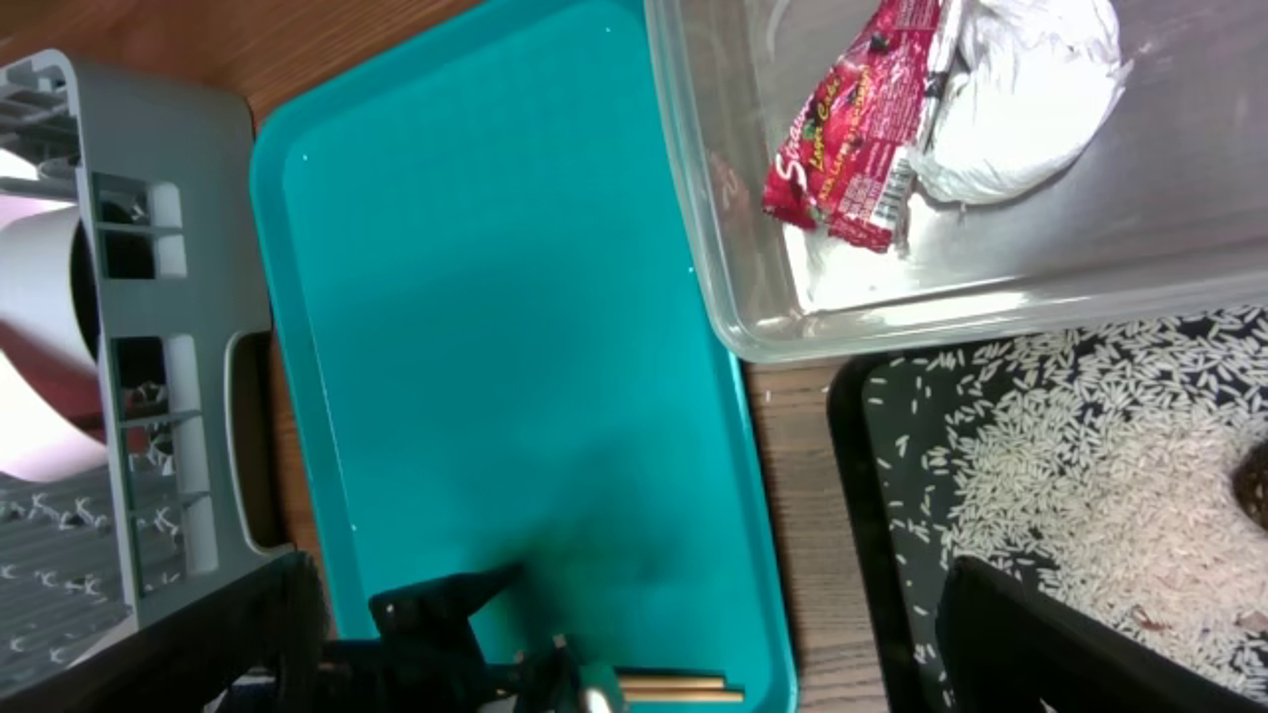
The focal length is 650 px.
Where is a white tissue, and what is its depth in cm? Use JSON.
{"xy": [1037, 92], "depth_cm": 22.2}
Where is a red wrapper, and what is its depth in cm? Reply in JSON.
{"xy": [839, 179], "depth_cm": 27.1}
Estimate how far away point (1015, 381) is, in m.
0.267
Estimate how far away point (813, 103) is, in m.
0.267
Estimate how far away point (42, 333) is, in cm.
35.0
